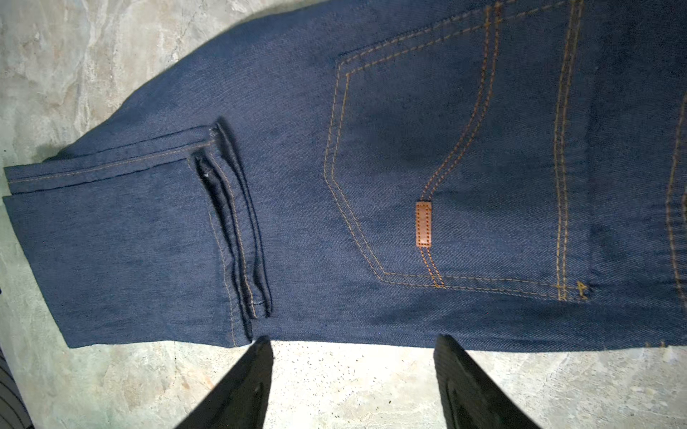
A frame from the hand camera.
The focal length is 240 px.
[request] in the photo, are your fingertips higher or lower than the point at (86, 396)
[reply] higher
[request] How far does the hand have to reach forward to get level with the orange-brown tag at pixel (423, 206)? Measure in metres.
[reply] 0.08
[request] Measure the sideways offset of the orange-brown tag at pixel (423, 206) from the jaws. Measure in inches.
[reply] 2 to the right
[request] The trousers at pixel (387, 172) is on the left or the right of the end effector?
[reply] right
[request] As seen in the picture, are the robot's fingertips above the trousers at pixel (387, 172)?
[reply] no
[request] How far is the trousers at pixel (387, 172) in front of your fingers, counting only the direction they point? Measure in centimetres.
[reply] 10
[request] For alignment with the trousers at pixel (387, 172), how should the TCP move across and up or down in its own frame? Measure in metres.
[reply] 0.03 to the right and 0.04 up
